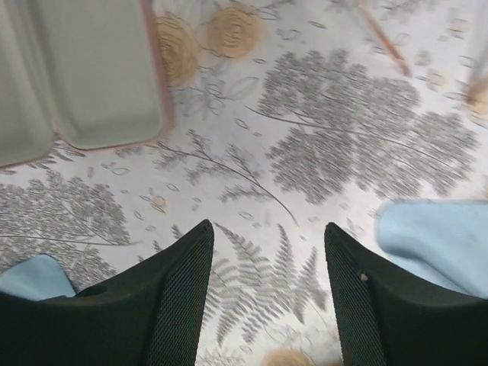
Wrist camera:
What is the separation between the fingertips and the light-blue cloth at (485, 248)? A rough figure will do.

about 15 cm

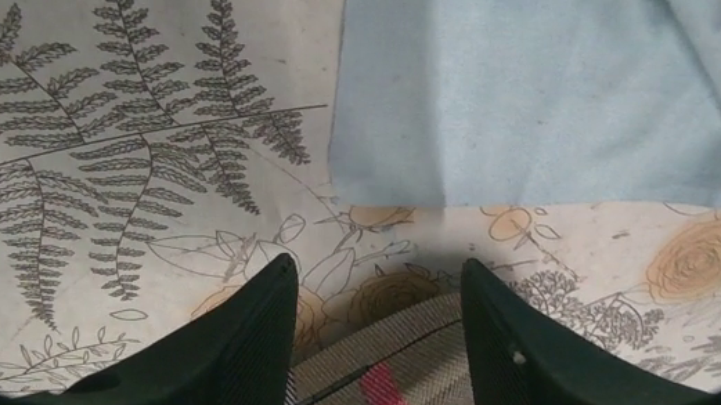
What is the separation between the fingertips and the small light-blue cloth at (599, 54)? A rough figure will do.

about 7 cm

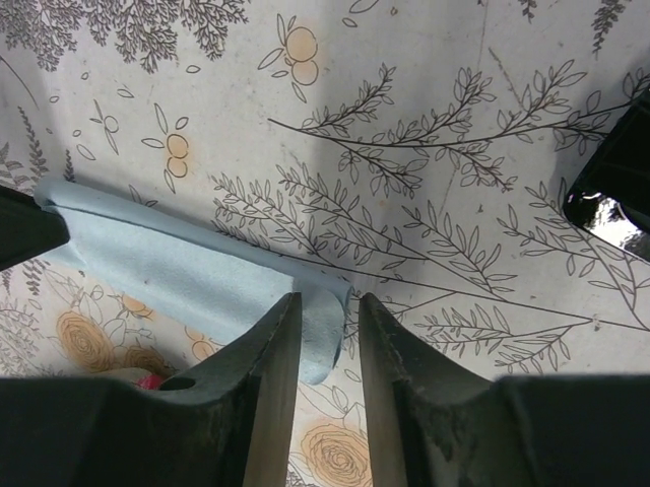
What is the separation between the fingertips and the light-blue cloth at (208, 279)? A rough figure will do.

about 5 cm

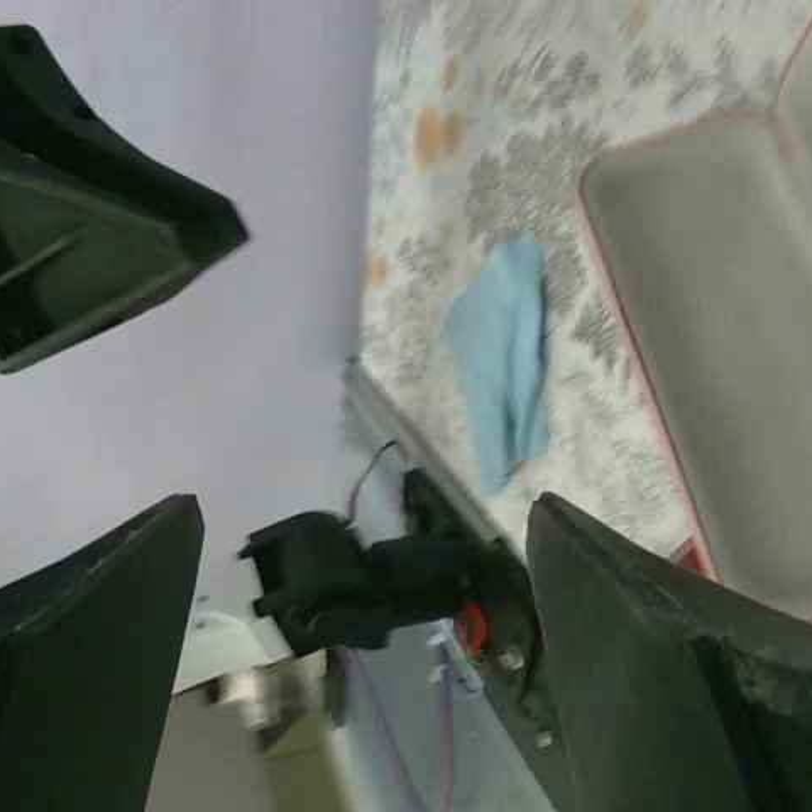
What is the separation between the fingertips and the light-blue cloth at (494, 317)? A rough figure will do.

about 33 cm

